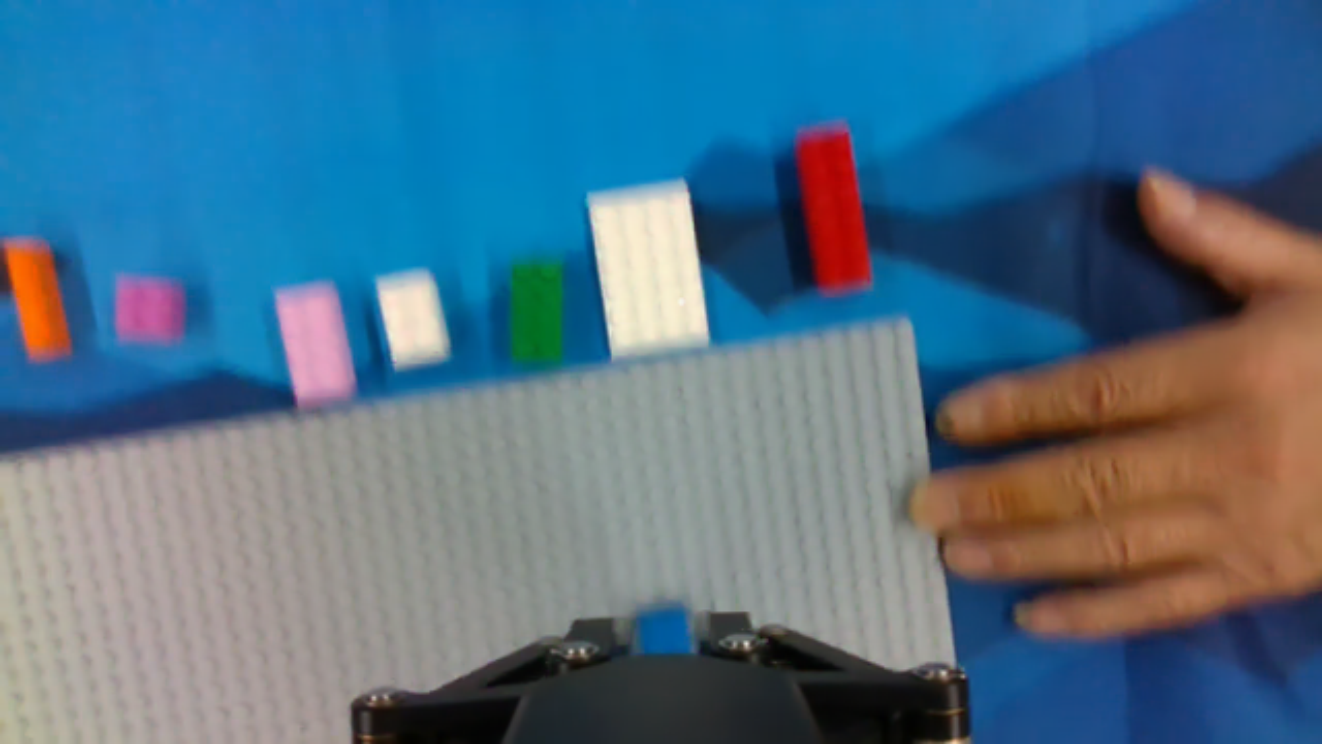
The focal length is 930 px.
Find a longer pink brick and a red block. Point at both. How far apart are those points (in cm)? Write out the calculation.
Longer pink brick: at (310, 311), depth ≈ 28.8 cm
Red block: at (823, 147), depth ≈ 28.8 cm
Offset in the image plane ≈ 16.6 cm
Depth offset = 28.8 - 28.8 = 0.0 cm
Total distance = √(offset in the image plane² + depth offset²) = √(16.6² + 0.0²) = 16.6 cm
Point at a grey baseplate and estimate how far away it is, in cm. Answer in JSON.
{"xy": [269, 565], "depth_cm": 30.3}
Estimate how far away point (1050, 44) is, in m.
0.299
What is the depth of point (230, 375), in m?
0.299
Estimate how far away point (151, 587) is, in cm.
30.4
